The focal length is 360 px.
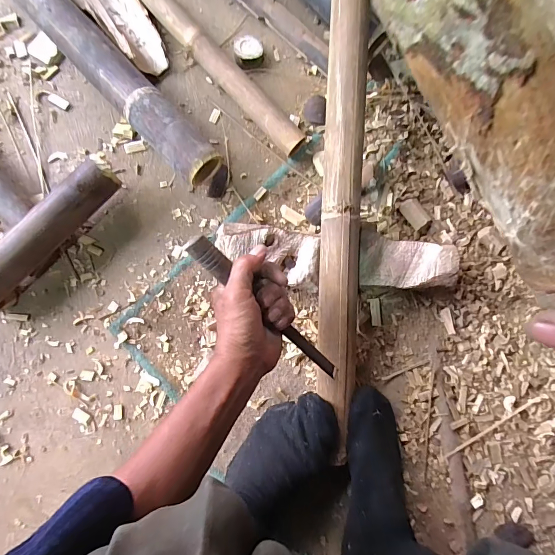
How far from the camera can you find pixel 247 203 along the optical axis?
54.7 cm

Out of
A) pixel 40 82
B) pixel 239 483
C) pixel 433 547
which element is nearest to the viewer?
pixel 239 483

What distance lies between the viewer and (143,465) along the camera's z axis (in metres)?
0.293

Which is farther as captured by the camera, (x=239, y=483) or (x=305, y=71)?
(x=305, y=71)

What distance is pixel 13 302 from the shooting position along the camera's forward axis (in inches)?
20.11

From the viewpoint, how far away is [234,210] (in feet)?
1.801

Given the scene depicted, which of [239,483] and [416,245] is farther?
[416,245]

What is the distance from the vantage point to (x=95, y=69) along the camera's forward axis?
506mm

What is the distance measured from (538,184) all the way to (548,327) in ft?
0.250

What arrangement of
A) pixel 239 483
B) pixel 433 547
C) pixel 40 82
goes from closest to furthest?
pixel 239 483, pixel 433 547, pixel 40 82

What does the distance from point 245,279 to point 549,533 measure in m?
0.568

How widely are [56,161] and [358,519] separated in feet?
2.151

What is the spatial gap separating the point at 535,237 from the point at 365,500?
39.3 cm

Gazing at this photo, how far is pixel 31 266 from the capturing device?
0.487 m

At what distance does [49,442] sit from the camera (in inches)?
19.19

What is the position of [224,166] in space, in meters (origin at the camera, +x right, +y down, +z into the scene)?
(-0.082, -0.172, 0.553)

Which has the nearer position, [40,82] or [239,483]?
[239,483]

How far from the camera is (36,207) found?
470mm

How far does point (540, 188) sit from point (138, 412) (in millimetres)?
521

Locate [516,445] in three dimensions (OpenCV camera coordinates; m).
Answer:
(0.346, 0.244, 0.516)

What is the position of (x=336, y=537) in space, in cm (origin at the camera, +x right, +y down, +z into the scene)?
(8.0, 35.3, 48.3)

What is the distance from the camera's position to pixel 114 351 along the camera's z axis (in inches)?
20.26

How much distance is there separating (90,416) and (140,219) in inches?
11.47
